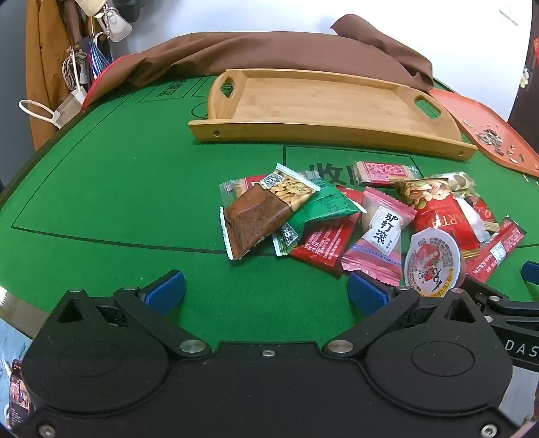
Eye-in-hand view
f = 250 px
Q: wondering how long the brown foil almond packet located at (268, 204) is
[inches] Number only.
A: 2.8
Q: How far away from the viewer does the orange plastic tray located at (463, 108) sit? [inches] Number only.
A: 17.7
